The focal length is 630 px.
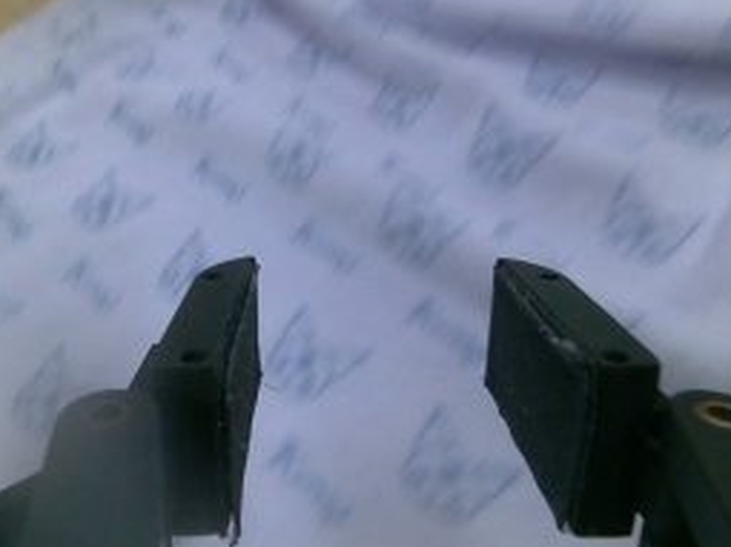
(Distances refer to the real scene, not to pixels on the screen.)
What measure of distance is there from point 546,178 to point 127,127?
17.3cm

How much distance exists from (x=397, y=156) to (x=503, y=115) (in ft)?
0.151

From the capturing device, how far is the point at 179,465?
0.244 ft

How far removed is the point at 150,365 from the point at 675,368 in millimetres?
161

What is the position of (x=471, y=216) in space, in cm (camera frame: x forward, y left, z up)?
(22.1, -3.7, 2.0)

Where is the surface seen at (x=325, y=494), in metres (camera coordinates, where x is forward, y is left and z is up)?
(0.170, 0.011, -0.060)

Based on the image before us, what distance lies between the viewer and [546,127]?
0.243 metres

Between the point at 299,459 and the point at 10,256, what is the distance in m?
0.139

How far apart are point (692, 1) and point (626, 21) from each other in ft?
0.104

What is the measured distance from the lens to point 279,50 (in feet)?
0.933

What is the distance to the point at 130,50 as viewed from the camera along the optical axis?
294mm

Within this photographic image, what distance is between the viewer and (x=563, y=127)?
0.796ft

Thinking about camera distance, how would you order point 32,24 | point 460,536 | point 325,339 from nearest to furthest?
1. point 460,536
2. point 325,339
3. point 32,24

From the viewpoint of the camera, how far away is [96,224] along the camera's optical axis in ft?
0.760

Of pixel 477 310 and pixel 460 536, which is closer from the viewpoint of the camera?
pixel 460 536

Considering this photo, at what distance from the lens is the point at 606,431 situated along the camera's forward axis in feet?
0.246

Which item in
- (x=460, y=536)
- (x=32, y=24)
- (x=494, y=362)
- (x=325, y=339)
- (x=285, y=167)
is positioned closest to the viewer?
(x=494, y=362)

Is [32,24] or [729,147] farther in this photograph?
[32,24]

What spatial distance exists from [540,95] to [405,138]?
0.189 feet

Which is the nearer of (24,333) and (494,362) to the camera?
(494,362)

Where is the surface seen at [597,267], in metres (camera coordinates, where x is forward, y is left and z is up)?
(0.206, -0.074, 0.002)

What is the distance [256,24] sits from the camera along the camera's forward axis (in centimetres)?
29.8

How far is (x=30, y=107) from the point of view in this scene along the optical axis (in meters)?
0.276
